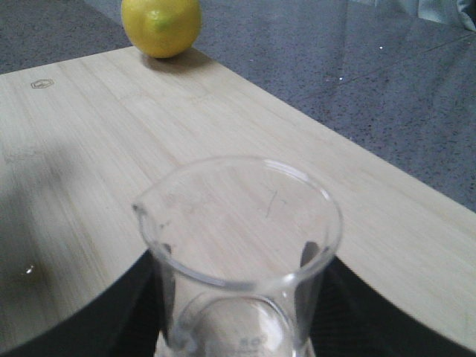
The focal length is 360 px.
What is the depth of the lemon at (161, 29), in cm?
28.3
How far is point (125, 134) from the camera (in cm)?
23.0
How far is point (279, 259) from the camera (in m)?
0.110
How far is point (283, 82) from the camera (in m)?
0.329
